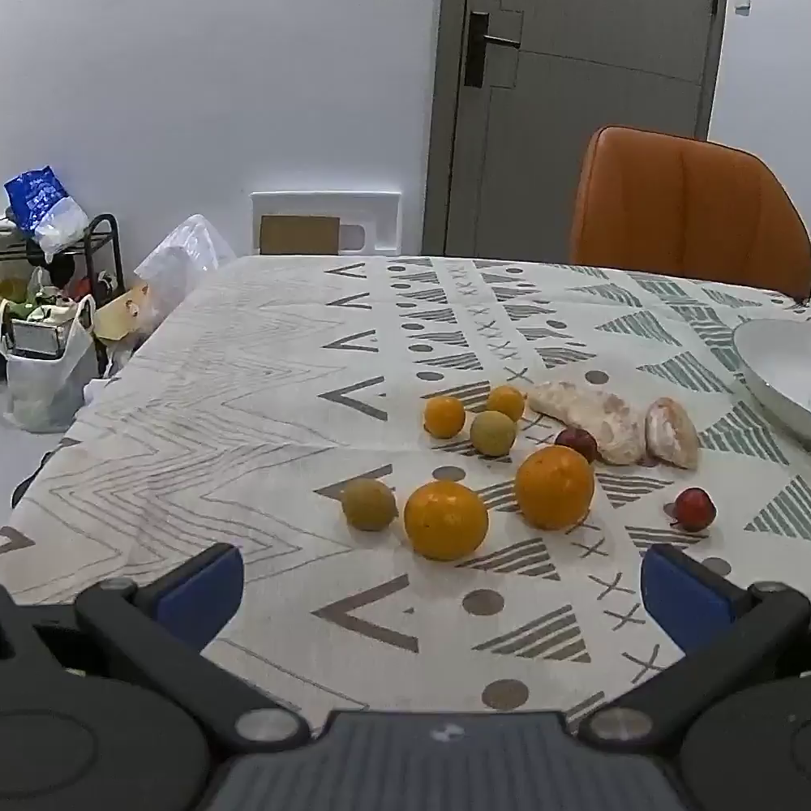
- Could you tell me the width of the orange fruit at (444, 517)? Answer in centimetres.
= 3.9
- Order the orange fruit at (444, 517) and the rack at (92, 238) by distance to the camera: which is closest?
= orange fruit
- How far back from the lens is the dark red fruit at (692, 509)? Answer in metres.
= 0.301
